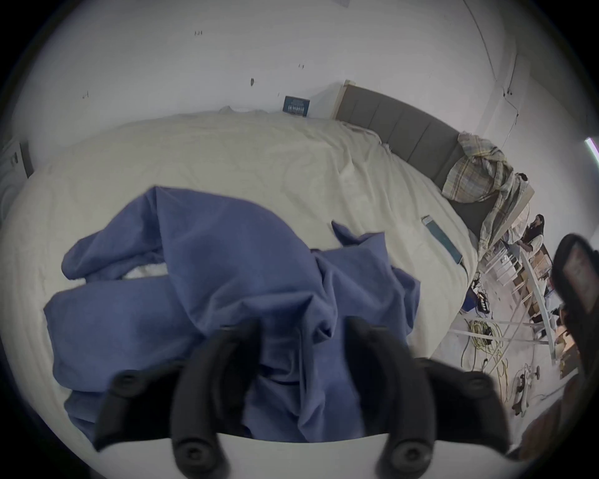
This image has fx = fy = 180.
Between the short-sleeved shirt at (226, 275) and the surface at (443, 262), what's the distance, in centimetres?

44.0 cm.

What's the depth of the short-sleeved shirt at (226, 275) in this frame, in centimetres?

14.4 cm.

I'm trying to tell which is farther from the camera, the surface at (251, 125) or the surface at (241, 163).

The surface at (251, 125).

